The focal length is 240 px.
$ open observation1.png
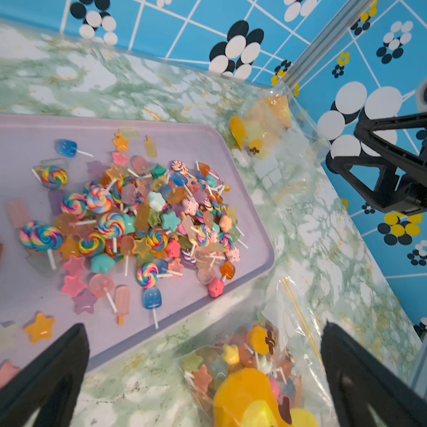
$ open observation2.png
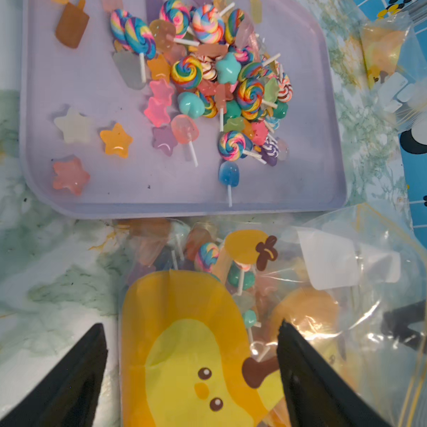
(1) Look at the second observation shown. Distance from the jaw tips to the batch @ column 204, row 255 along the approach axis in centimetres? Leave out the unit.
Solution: 6.7
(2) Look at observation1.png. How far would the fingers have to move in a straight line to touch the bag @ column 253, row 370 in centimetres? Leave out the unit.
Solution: 21.6
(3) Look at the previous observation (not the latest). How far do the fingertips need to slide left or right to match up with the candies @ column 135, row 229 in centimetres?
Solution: 7.5 to the left
